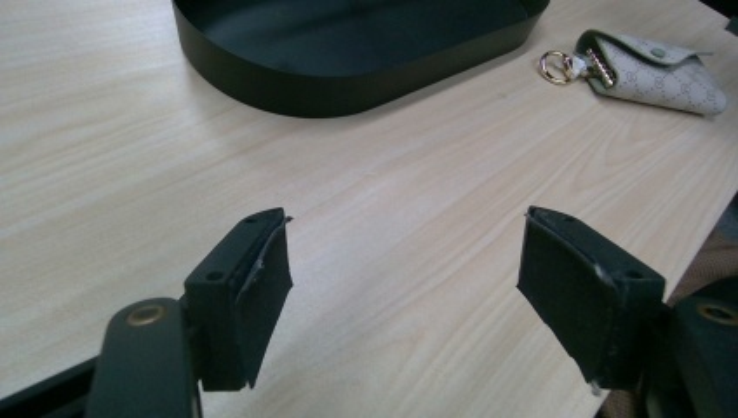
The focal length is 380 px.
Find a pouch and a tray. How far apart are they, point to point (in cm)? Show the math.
Pouch: pixel (662, 74), depth ≈ 28.0 cm
Tray: pixel (348, 82), depth ≈ 19.7 cm
Offset in the image plane ≈ 23.2 cm
Depth offset = 28.0 - 19.7 = 8.3 cm
Total distance = sqrt(offset in the image plane^2 + depth offset^2) = sqrt(23.2^2 + 8.3^2) = 24.6 cm
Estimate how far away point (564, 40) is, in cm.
32.4
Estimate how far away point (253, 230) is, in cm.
8.8
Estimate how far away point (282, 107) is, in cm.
20.3
